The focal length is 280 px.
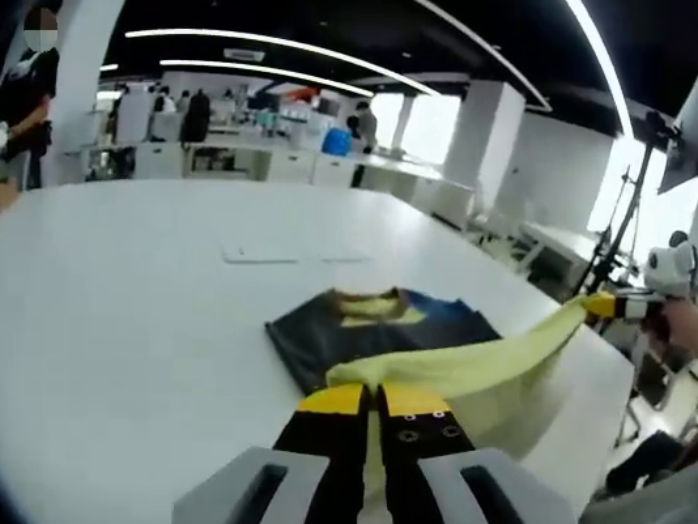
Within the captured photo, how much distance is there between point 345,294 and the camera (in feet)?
1.341

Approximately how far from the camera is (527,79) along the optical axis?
295.1cm

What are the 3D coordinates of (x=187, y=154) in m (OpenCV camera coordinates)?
(-1.322, -0.862, 1.854)

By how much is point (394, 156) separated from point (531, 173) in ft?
8.334

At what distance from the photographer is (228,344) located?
0.928 feet

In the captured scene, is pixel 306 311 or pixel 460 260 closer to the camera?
pixel 306 311

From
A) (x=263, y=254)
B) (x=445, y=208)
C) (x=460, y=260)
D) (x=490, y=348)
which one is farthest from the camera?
(x=445, y=208)

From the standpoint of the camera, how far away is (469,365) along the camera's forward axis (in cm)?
16.3

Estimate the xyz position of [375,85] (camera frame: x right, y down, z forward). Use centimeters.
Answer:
(58.1, -438.7, 587.9)

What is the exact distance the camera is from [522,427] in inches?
9.18

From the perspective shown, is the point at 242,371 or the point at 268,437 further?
the point at 242,371

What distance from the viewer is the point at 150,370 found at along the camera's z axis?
21.6 cm

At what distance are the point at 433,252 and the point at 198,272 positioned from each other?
1.777 feet

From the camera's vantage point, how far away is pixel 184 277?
367 millimetres

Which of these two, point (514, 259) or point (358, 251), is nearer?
point (358, 251)

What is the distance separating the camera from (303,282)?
0.433 metres

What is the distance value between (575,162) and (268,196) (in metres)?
4.910

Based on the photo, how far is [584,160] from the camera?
310.2 centimetres

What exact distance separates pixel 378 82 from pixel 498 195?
393.2 centimetres

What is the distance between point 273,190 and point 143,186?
46.5cm

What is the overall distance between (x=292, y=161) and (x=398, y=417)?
236.5 centimetres

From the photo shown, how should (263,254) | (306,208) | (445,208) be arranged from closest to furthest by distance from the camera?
1. (263,254)
2. (306,208)
3. (445,208)

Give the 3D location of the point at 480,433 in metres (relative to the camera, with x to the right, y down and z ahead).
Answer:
(0.134, 0.180, 0.227)
